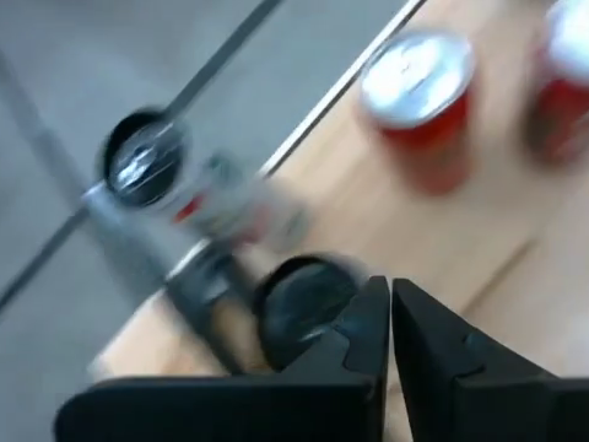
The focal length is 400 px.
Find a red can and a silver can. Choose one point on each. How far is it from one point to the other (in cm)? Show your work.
Red can: at (419, 71), depth: about 20.0 cm
Silver can: at (217, 200), depth: about 21.8 cm
Offset in the image plane: about 12.5 cm
Depth offset = 21.8 - 20.0 = 1.8 cm
Total distance = sqrt(offset in the image plane^2 + depth offset^2) = sqrt(12.5^2 + 1.8^2) = 12.6 cm
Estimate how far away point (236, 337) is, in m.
0.38
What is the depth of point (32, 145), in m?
1.79
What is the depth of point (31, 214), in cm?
170.6
